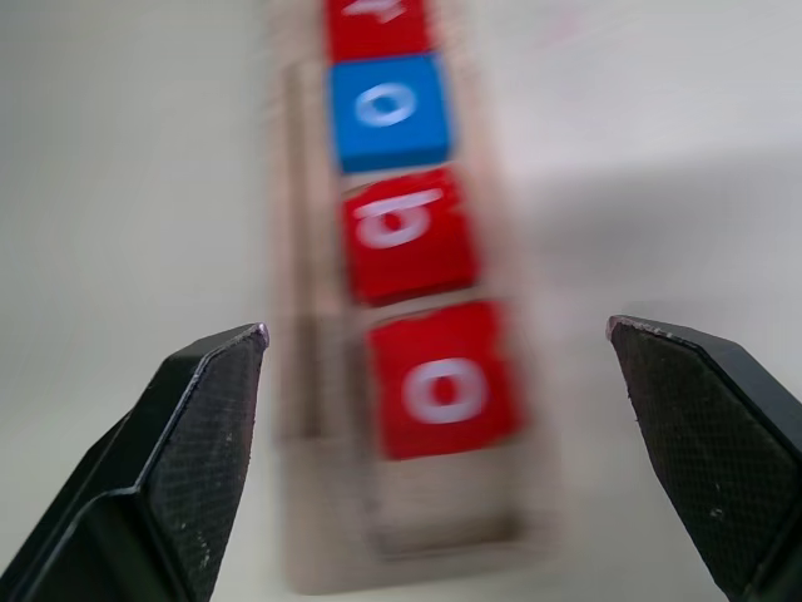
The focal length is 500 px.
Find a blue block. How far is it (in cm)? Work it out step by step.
Position in the image: (389, 103)
Edges: (332, 119), (444, 107)
Size in pixels = √((444 − 332)² + (119 − 107)²) = 113 px
Physical size ≈ 3.4 cm
Depth = focal length × physical size / size in pixels = 500 × 3.4 / 113 = 15.0 cm
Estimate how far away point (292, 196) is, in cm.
14.8
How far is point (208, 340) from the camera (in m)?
0.09
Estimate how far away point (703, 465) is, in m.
0.07
